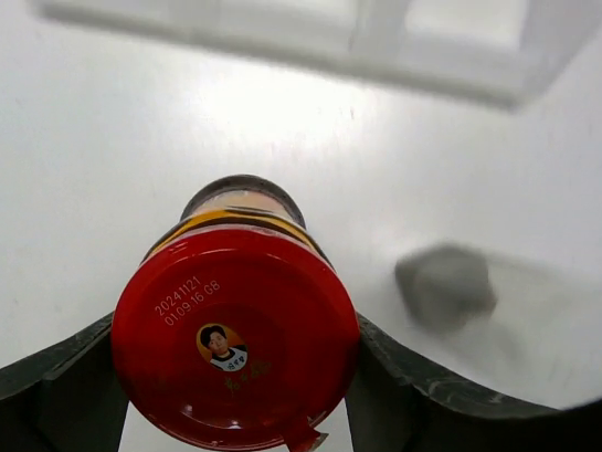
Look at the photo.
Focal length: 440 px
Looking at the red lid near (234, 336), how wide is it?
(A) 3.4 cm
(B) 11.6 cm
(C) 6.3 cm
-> C
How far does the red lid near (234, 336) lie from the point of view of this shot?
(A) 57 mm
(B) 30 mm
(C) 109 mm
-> C
